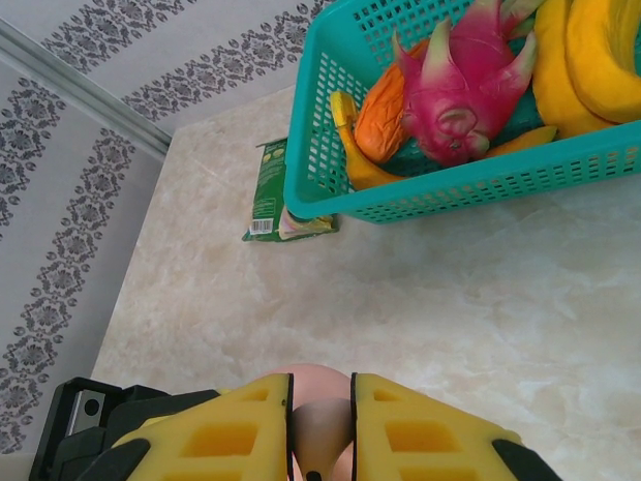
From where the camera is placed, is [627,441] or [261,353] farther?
[261,353]

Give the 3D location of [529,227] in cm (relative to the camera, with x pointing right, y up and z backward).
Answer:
(17.5, 1.1, -33.8)

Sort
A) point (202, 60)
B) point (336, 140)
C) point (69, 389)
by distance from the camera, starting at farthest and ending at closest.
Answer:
1. point (202, 60)
2. point (336, 140)
3. point (69, 389)

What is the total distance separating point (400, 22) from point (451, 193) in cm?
22.8

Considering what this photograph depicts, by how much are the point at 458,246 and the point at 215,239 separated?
0.34 metres

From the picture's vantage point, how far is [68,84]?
0.67 meters

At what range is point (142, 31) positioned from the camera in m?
0.57

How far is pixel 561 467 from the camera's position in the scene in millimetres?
266

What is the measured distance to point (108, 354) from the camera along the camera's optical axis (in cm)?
61.6

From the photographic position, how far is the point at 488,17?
1.071ft

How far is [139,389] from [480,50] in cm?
33.1

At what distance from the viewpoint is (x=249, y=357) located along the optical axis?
45.5cm

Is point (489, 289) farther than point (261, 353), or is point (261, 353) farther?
point (261, 353)

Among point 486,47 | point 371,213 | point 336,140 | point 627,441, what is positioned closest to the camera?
point 627,441

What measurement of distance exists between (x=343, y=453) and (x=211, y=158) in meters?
0.63

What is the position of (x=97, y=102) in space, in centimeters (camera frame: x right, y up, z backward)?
(-38.7, 23.9, -70.1)

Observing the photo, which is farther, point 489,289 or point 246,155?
point 246,155

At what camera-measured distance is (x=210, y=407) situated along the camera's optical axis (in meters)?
0.07

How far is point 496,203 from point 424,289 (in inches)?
3.95

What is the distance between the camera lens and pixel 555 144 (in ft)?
0.80

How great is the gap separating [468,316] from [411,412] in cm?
28.9

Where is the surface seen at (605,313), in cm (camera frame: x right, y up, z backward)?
(20.2, -5.2, -28.5)

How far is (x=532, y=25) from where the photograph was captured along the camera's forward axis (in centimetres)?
36.2
